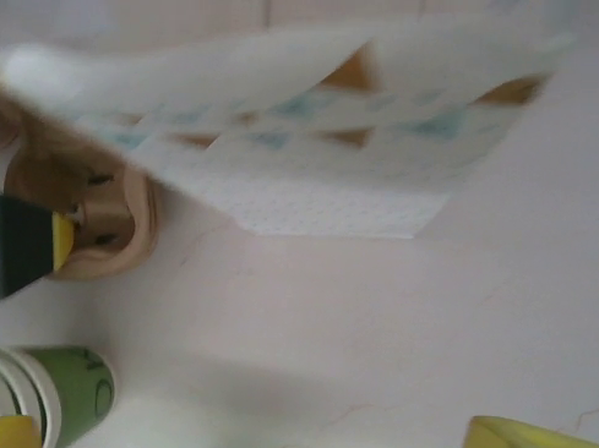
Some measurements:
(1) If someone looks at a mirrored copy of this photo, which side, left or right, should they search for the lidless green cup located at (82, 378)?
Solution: right
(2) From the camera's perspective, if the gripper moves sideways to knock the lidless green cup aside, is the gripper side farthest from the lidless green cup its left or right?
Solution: right
